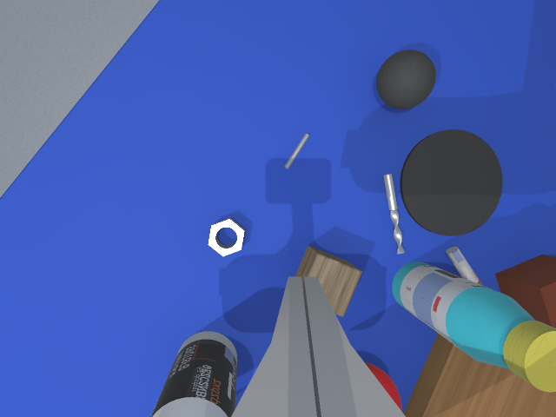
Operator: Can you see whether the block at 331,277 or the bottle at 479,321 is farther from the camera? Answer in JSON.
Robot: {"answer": "block"}
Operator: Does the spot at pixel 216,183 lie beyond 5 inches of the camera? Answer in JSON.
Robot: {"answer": true}
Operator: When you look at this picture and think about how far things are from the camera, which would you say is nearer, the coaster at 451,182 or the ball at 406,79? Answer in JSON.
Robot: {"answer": "ball"}
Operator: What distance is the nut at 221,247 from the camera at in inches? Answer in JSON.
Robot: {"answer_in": 10}
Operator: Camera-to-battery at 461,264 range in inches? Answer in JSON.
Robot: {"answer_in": 11}
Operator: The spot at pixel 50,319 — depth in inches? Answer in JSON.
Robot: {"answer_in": 10}
